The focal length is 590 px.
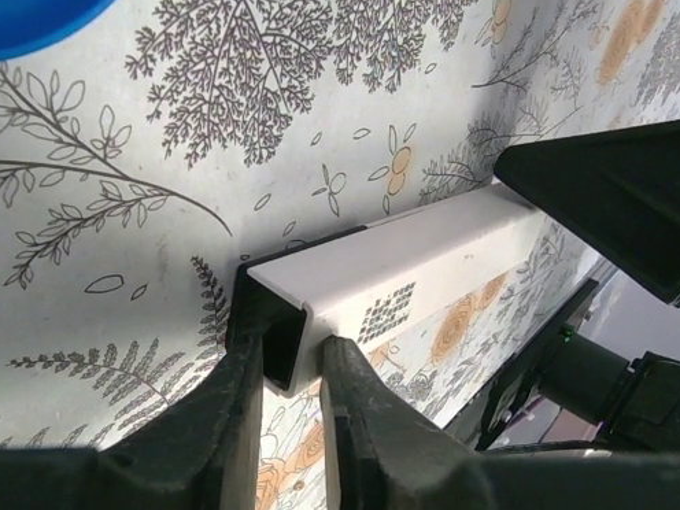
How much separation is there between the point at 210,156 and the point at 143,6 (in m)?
0.034

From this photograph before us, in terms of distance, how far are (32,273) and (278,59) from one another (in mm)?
66

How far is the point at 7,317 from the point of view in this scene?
3.96 inches

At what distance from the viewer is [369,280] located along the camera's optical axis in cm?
15.0

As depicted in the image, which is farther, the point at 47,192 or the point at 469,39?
the point at 469,39

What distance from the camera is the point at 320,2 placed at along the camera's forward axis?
0.129 meters

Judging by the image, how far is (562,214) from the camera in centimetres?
22.4

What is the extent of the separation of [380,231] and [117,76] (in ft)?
0.311

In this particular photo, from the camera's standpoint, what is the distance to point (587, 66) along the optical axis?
293 mm

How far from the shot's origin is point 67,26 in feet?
0.243

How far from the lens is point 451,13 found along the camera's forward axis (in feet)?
0.568

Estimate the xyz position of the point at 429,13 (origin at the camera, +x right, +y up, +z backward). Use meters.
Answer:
(0.024, 0.066, -0.165)

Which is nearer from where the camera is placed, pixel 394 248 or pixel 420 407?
pixel 420 407

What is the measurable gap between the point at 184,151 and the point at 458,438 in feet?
0.245

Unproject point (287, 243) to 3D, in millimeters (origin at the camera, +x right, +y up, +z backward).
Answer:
(-15, 3, -159)

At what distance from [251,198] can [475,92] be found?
105 mm

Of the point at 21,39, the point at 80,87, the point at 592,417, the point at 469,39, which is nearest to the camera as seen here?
the point at 21,39

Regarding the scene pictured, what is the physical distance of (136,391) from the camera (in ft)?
0.446

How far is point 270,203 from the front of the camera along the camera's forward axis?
14.6 centimetres

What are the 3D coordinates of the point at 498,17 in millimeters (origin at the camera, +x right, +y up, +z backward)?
(51, 77, -198)

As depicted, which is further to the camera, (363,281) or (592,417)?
(592,417)

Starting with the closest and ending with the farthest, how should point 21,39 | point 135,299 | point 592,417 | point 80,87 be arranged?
point 21,39
point 80,87
point 135,299
point 592,417

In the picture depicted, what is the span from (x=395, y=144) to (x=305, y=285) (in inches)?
2.45
